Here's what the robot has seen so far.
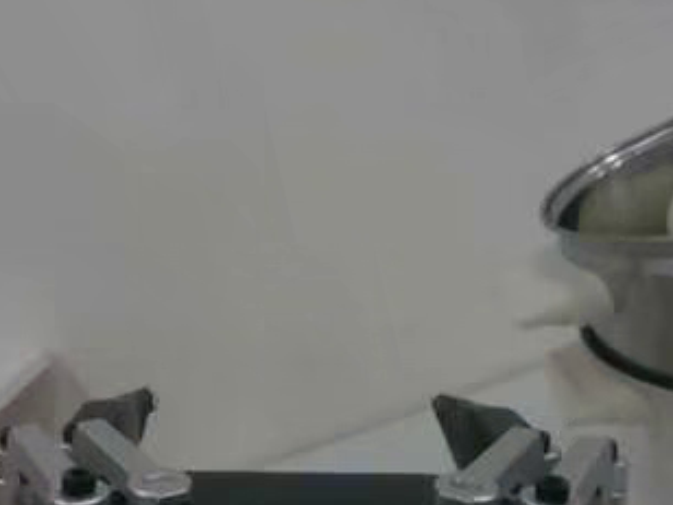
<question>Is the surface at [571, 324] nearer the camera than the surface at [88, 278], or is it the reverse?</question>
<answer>surface at [571, 324]</answer>
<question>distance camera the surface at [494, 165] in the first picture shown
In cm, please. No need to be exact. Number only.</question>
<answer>71</answer>
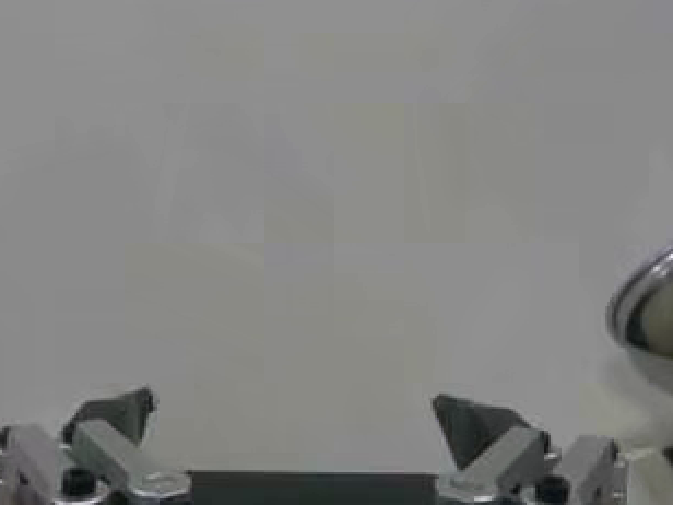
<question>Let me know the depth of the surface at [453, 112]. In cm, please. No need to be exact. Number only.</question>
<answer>70</answer>
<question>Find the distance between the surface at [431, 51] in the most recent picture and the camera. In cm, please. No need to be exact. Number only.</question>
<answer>70</answer>
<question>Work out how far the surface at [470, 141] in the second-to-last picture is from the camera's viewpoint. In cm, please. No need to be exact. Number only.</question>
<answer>70</answer>
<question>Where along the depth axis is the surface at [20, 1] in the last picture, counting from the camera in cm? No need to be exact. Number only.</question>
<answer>72</answer>
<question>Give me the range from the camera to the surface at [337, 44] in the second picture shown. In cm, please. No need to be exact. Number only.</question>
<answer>70</answer>
